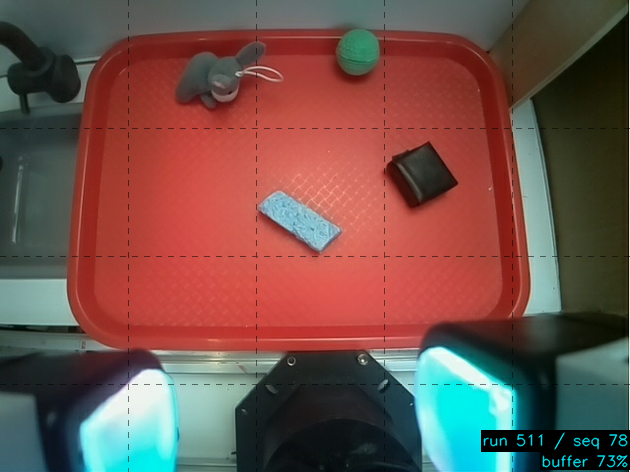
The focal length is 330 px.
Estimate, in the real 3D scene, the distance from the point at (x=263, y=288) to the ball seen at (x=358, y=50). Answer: 243 millimetres
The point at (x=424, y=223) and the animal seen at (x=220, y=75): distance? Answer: 232 millimetres
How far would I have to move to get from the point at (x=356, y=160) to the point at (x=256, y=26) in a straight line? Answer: 174 millimetres
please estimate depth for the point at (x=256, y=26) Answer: 323 millimetres
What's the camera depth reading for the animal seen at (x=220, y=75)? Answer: 284 millimetres
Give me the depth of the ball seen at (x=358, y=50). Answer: 305 millimetres
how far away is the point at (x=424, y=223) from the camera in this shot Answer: 305 millimetres
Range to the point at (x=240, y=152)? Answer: 309 millimetres
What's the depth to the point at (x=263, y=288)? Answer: 293 millimetres
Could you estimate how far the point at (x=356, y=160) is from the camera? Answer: 311 millimetres
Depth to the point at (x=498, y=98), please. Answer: 315 millimetres
